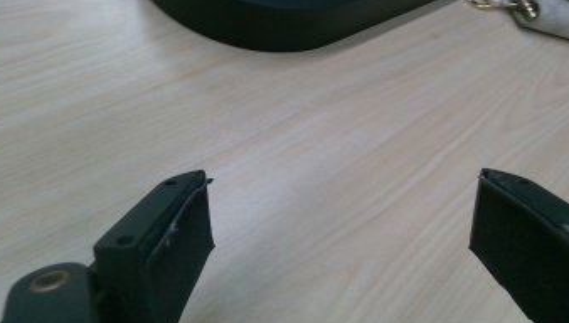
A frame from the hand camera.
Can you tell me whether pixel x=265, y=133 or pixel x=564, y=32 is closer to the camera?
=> pixel x=265, y=133
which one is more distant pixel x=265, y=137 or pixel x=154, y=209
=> pixel x=265, y=137
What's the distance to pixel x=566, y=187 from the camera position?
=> 0.203 metres
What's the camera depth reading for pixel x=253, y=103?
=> 0.186 metres
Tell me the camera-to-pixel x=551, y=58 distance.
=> 0.272 metres
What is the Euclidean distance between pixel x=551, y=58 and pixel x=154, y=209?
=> 0.318 metres
